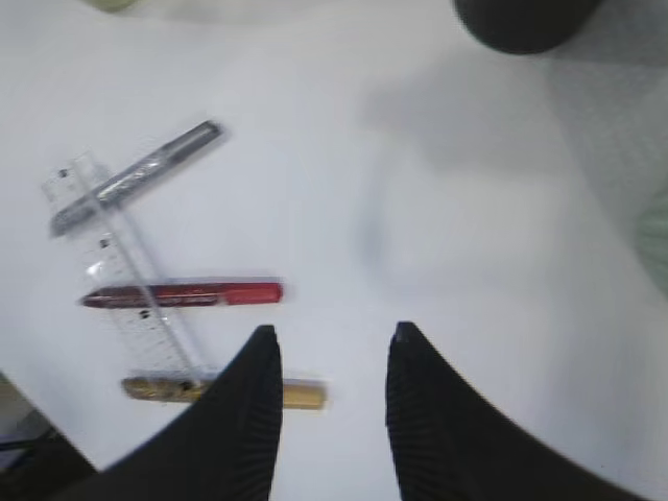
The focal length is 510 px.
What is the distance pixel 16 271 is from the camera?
0.347m

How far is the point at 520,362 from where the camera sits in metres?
0.294

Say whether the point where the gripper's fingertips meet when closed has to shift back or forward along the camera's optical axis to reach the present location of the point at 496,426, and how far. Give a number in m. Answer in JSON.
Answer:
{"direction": "back", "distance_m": 0.044}

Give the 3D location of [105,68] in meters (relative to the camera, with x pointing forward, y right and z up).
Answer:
(0.327, -0.146, 0.103)

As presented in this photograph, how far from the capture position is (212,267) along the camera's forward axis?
1.060 feet

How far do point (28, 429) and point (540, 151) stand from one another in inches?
15.19

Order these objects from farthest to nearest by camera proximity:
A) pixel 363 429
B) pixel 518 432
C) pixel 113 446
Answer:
1. pixel 113 446
2. pixel 363 429
3. pixel 518 432

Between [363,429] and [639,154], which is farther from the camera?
[363,429]

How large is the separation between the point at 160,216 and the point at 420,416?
27.4 centimetres

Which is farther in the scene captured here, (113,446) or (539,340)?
(113,446)

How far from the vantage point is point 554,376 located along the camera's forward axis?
291 millimetres

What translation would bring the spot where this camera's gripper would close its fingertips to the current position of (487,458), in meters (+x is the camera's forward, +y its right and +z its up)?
(-0.053, 0.021, -0.005)

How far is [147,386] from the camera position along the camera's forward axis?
0.323 meters

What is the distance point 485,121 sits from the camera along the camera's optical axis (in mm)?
292

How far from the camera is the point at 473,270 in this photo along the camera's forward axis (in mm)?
296

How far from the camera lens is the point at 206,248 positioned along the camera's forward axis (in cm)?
32.3

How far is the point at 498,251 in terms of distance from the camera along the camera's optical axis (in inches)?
11.55

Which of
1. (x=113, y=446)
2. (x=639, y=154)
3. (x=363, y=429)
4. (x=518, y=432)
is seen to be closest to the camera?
(x=518, y=432)

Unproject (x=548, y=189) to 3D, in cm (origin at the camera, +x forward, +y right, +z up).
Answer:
(28.8, 11.9, 2.3)

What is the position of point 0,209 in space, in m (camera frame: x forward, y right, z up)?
(0.346, -0.225, 0.014)

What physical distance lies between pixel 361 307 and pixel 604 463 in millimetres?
160

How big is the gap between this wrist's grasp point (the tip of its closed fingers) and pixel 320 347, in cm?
19.8

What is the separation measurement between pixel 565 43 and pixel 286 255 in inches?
7.80

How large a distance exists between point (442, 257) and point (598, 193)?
0.299ft

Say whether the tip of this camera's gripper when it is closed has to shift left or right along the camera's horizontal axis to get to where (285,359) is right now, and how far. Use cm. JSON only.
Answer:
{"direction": "left", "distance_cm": 3.0}

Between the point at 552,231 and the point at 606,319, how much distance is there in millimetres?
57

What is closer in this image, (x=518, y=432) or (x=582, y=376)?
(x=518, y=432)
